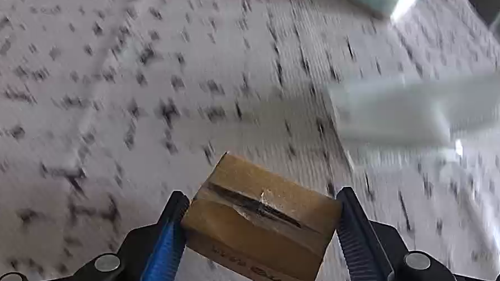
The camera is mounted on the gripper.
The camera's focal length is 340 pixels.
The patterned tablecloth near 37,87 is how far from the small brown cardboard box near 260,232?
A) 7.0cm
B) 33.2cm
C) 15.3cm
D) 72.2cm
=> C)
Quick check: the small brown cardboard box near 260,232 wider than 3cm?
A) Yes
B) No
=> A)
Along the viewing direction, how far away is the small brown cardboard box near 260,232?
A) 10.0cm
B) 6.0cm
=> A)
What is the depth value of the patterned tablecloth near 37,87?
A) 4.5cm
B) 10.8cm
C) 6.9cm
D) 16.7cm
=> D)
